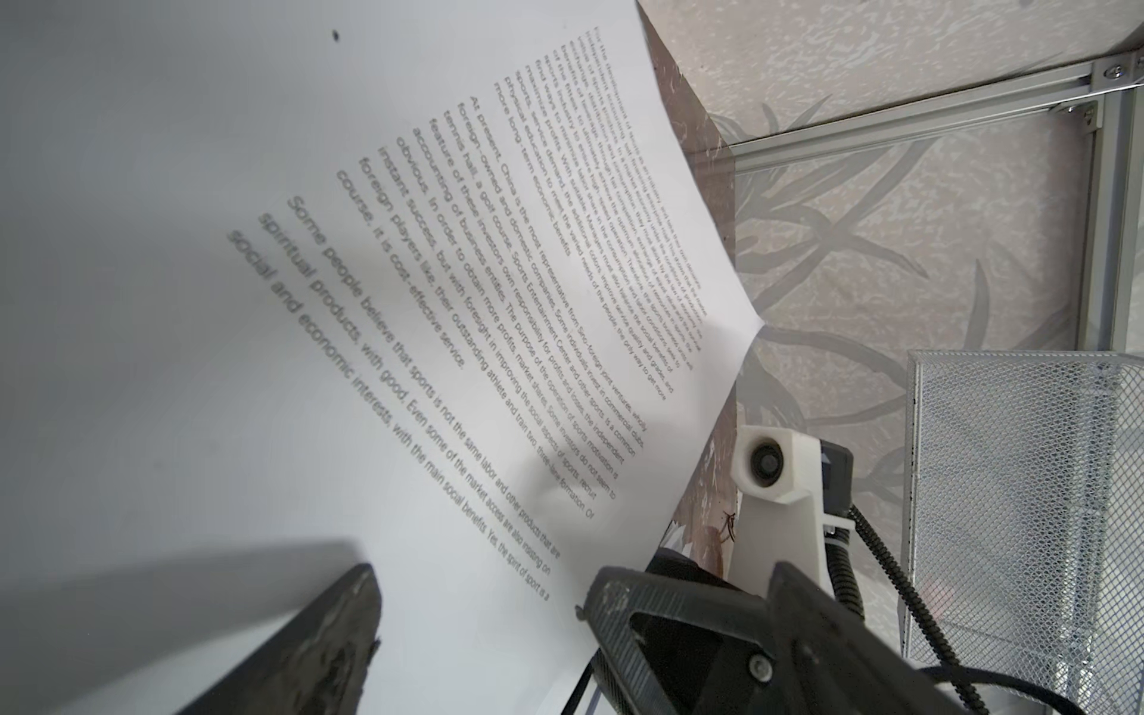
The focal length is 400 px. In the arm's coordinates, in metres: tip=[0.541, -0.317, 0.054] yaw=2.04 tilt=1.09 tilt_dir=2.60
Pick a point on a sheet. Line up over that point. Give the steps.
Sheet: at (379, 319)
Where the gripper would land: (444, 548)
Gap right in the picture ≈ -0.021 m
Gap up in the picture ≈ 0.060 m
Picture right, in the arm's axes = (cos(yaw), sin(yaw)) = (cos(2.04), sin(2.04)) = (-0.452, 0.892)
Picture up, in the arm's axes = (-sin(yaw), cos(yaw)) = (-0.892, -0.452)
Move = gap right × picture right + gap up × picture up = -0.021 × (-0.452, 0.892) + 0.060 × (-0.892, -0.452) = (-0.044, -0.046) m
New position = tip + move = (0.541, -0.317) + (-0.044, -0.046) = (0.497, -0.363) m
Length of the move = √((-0.044)² + (-0.046)²) = 0.064 m
Already lined up (within 0.02 m)? 0.064 ≥ 0.02, so no
